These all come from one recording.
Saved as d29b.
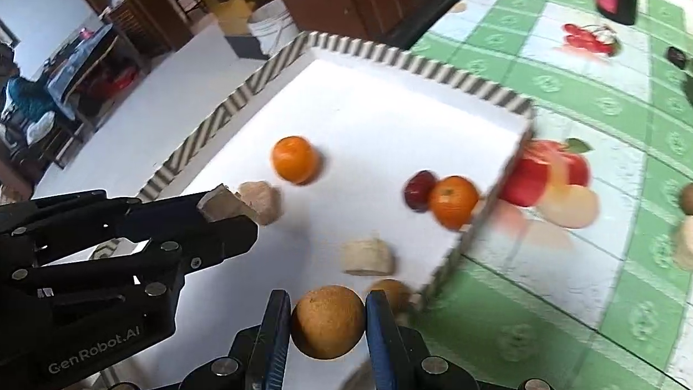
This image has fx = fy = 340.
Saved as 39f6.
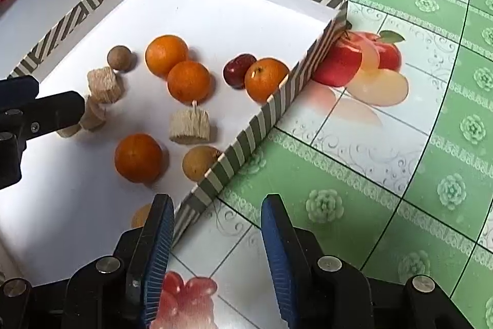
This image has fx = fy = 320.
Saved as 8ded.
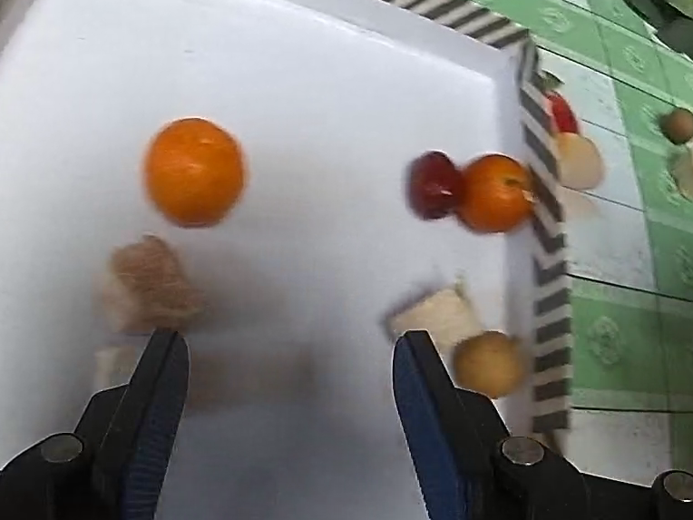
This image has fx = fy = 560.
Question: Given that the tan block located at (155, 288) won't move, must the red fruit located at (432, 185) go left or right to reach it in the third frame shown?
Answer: Left.

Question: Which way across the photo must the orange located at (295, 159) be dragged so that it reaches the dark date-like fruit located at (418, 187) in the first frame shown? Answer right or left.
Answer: Right.

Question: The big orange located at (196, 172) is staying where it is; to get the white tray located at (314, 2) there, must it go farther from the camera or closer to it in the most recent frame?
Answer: Closer.

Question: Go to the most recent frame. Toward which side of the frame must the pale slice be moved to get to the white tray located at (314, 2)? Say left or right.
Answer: Left.

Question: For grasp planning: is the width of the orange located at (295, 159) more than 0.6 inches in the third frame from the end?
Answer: Yes.

